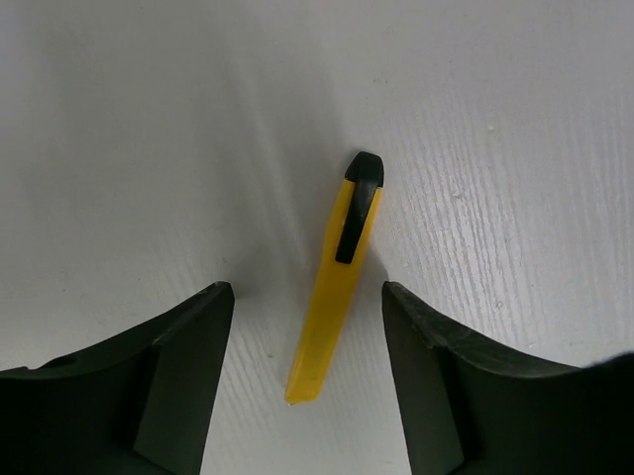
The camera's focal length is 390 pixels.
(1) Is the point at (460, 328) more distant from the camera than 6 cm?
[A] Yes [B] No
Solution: A
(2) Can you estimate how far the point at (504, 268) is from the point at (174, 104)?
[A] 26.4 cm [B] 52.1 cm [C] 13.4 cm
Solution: C
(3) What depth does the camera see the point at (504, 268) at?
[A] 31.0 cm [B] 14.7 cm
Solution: B
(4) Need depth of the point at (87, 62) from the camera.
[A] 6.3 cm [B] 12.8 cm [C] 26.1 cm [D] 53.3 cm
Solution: B
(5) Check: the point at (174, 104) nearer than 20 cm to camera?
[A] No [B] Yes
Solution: B
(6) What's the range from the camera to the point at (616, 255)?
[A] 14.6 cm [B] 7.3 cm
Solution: A
